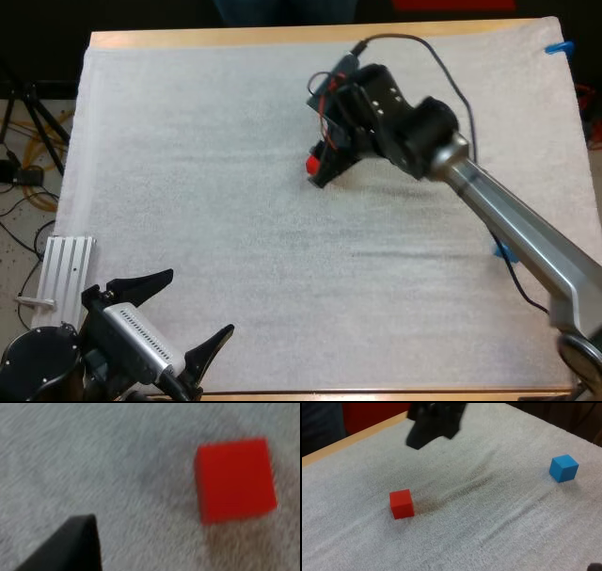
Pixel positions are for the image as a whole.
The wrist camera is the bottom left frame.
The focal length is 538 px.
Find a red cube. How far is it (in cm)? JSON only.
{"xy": [234, 479], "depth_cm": 26.8}
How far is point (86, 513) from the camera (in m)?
0.292
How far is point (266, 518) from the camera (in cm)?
30.5
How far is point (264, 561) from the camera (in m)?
0.299
